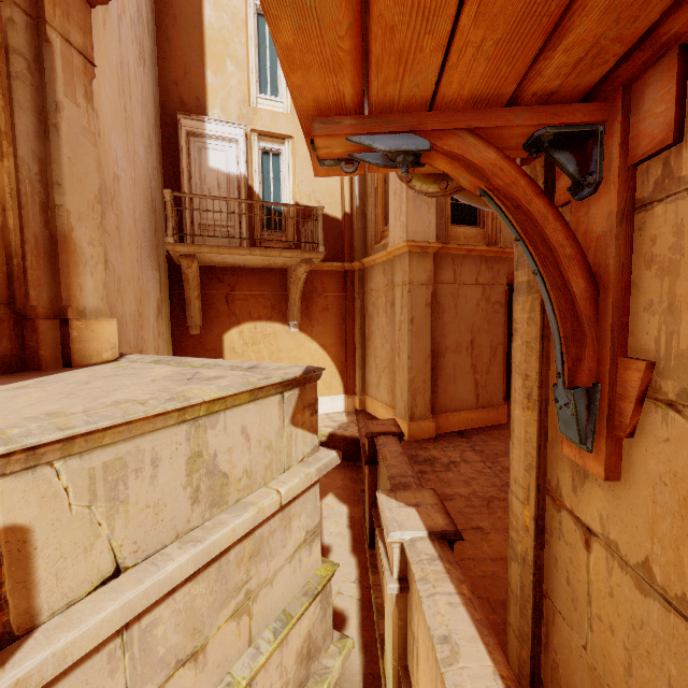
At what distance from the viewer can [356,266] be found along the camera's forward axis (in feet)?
34.2

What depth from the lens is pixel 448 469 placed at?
655 cm

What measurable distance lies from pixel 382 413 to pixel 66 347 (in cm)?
742

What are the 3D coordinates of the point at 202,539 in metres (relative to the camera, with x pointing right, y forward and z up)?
(-0.90, 2.19, -1.24)

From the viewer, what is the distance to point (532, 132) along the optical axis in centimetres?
143

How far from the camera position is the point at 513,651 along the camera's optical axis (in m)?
2.20

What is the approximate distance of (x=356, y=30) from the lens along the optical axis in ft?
3.33

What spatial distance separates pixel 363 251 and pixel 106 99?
22.1 feet

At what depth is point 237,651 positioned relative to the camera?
2648 millimetres

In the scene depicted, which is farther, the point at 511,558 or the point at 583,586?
the point at 511,558

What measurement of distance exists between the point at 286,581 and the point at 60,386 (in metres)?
2.59

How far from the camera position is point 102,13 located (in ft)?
17.2

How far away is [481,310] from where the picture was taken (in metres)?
8.84

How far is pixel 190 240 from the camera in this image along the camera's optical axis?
9.03 metres

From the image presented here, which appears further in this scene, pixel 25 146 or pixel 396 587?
pixel 25 146

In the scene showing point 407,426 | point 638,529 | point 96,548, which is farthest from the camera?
point 407,426

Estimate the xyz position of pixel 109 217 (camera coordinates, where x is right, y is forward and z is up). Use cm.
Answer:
(-355, 520, 191)

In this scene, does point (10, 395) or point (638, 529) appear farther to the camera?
point (10, 395)

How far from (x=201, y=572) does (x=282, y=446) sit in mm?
1053

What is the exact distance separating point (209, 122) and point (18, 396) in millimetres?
9079

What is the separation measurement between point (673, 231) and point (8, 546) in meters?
2.84

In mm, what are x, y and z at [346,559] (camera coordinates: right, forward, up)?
(45, 5797, -3632)

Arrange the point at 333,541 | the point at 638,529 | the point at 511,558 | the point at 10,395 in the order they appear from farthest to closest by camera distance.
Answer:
the point at 333,541 > the point at 10,395 > the point at 511,558 > the point at 638,529
